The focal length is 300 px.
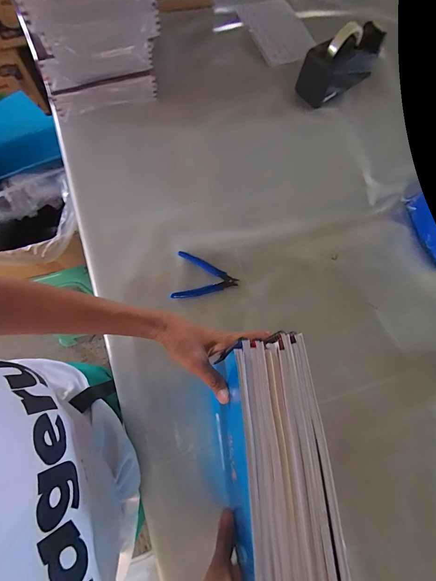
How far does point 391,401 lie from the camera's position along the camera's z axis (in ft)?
1.592

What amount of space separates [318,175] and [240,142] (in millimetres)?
174

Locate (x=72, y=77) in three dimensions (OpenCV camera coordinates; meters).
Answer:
(-0.264, -0.387, 0.548)

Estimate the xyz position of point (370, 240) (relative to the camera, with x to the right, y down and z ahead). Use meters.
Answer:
(0.293, -0.096, 0.579)

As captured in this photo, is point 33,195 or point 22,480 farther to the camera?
point 33,195

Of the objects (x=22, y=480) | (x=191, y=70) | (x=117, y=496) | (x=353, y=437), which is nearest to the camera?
(x=22, y=480)

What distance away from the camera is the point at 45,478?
213mm

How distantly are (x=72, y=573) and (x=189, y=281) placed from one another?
1.286 feet

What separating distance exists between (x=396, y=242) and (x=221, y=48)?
57.9 centimetres

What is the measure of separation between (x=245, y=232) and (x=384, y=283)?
0.274 m

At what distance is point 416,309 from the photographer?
53.6 centimetres

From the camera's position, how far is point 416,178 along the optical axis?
0.615 meters

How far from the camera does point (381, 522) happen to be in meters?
0.438

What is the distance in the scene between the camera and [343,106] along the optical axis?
653 mm

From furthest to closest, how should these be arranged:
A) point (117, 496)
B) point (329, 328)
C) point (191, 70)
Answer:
point (191, 70), point (329, 328), point (117, 496)

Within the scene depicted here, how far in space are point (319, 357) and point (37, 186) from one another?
2.255 feet

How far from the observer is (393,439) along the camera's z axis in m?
0.465

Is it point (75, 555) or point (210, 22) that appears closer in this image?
point (75, 555)

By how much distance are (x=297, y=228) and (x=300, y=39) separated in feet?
1.796

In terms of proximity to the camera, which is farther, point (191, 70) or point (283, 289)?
point (191, 70)

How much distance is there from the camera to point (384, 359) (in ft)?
1.681

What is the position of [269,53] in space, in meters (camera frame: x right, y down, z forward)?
(0.114, -0.526, 0.671)

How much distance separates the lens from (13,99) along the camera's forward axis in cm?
61.8
